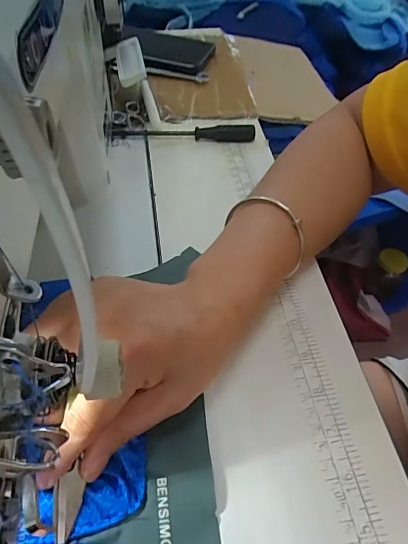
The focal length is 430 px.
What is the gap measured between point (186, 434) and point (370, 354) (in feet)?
3.27

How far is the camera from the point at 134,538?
8.56 inches

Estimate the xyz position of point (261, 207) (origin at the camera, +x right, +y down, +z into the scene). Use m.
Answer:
(0.039, -0.044, 0.298)

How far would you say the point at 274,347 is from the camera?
0.958 ft

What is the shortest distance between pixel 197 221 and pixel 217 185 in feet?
0.17

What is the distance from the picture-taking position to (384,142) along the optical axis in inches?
12.69

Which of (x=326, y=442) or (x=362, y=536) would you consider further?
(x=326, y=442)

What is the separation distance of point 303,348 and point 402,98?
0.19m

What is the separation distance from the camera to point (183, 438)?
0.25 metres

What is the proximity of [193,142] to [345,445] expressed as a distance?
0.32 metres

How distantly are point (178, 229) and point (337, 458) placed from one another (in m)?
0.31

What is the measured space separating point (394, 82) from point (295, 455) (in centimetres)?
26.8

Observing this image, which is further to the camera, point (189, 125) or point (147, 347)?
point (189, 125)

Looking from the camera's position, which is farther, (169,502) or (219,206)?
(219,206)

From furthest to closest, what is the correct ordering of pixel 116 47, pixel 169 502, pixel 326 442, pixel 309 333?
pixel 116 47, pixel 309 333, pixel 326 442, pixel 169 502

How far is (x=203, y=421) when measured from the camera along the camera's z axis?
25.2 centimetres

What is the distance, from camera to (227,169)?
1.472 ft

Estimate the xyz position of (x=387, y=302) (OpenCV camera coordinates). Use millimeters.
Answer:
(500, 84, 1184)

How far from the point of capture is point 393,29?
0.83 meters

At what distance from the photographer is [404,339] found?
115.3 centimetres

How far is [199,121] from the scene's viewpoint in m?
0.45

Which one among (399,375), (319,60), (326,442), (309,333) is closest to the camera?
(326,442)

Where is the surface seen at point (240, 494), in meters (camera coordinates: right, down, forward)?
(0.019, 0.119, 0.232)
